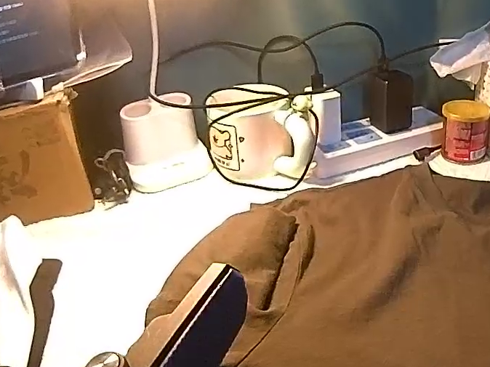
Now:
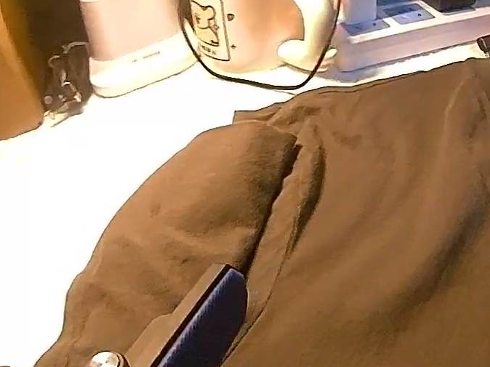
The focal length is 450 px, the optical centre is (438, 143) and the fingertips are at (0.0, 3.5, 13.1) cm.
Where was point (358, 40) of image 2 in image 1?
[330, 156]
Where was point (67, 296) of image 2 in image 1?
[150, 308]
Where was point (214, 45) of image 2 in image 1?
[227, 159]
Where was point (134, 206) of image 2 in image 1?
[196, 255]
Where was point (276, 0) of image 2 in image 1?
[272, 128]
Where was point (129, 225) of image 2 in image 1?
[194, 265]
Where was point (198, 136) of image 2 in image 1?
[232, 216]
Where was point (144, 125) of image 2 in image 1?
[180, 211]
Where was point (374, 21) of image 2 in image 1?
[340, 142]
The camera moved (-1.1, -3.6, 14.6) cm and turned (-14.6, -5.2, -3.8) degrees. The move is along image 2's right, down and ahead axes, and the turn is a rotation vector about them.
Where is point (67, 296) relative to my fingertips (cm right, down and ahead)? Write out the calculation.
In image 1: (150, 308)
Lens distortion: too large to triangulate
Depth ≈ 15.1 cm
Right of the camera ≈ -17.9 cm
Down from the camera ≈ 7.4 cm
Offset = (right, down, depth) − fingertips = (-17.9, 7.4, 15.1) − (0.0, 3.5, 13.1) = (-17.9, 3.9, 2.0) cm
Is that point where the fingertips would close? no
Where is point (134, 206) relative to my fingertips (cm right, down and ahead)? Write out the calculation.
In image 1: (196, 255)
Lens distortion: large, but it mostly cancels out here
Without the rotation = (196, 255) rotated by (14.6, 5.2, 3.8) degrees = (249, 122)
Parallax in x = 249 − 134 = 115 px
Pixels from centre = 249 − 438 = -189 px
Depth = (focal length × move right − pixels from centre × move ahead) ÷ parallax = (450 × (-1.1) − (-189) × 14.6) ÷ 115 = (-495 − (-2759.4)) ÷ 115 = 2264.4 ÷ 115 = 19.7 cm
Right of the camera ≈ -16.2 cm
Down from the camera ≈ 3.4 cm
Offset = (right, down, depth) − fingertips = (-16.2, 3.4, 19.7) − (0.0, 3.5, 13.1) = (-16.2, -0.1, 6.6) cm
Is that point where the fingertips would close? no
